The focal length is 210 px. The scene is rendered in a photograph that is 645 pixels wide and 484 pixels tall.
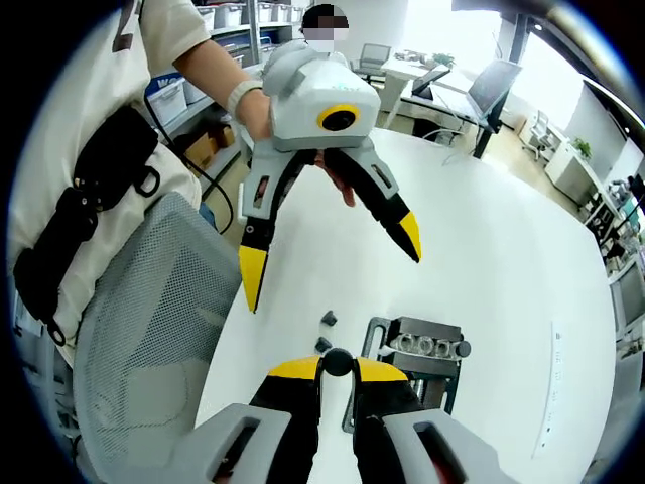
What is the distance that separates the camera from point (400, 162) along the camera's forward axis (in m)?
0.435

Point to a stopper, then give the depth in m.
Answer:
(338, 359), 0.119 m

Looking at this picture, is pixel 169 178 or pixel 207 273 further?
pixel 207 273

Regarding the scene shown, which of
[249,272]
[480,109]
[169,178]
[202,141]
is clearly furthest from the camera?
[202,141]

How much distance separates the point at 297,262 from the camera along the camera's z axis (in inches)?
11.96

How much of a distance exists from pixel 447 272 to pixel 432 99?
0.522 meters

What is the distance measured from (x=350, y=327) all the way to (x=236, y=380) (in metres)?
0.165

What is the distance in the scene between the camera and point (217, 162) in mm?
1443

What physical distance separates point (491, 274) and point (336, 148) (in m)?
0.324

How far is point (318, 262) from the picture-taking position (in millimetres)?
304

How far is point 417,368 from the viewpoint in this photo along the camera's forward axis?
0.632 ft

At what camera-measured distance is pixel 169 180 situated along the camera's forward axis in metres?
0.192

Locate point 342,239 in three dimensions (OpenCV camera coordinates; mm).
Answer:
(14, -25, 325)

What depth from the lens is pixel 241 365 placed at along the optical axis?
0.229m

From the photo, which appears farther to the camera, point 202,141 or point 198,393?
point 202,141

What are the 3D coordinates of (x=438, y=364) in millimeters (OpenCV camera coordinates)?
(116, 119, 193)

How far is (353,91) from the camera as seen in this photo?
3.98 inches

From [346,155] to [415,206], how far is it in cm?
23.8
